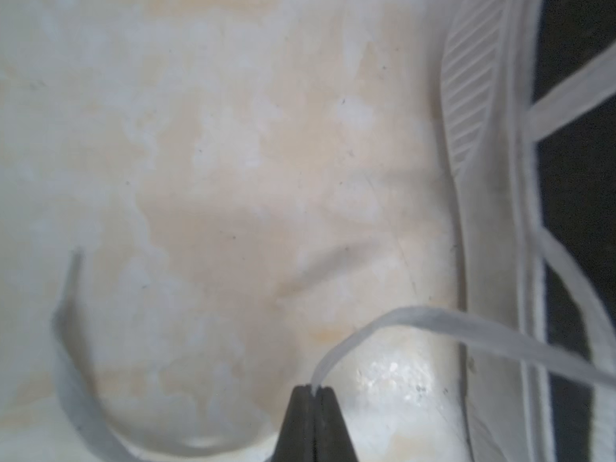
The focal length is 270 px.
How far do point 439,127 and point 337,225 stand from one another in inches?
1.97

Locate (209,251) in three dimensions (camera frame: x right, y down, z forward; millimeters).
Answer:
(-34, 7, 93)

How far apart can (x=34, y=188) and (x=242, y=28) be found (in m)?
0.09

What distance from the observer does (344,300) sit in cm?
9.4

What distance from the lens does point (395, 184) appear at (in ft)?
0.32

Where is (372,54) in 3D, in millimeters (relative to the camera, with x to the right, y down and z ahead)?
(23, -58, 97)

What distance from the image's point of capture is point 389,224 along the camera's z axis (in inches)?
3.79

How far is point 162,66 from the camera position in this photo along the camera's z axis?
9.3 centimetres

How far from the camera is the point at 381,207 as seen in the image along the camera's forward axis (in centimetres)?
9.6

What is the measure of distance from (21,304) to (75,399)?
0.04 meters

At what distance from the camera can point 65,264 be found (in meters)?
0.09

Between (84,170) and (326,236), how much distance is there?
85mm

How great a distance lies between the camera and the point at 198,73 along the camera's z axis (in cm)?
9.4

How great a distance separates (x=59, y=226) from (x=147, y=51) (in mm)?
63

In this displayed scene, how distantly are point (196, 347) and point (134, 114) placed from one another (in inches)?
3.06

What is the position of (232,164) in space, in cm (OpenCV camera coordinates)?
(-2.6, -2.2, 9.4)

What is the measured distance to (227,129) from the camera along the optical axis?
9.4 centimetres

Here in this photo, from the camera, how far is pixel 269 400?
3.55 inches
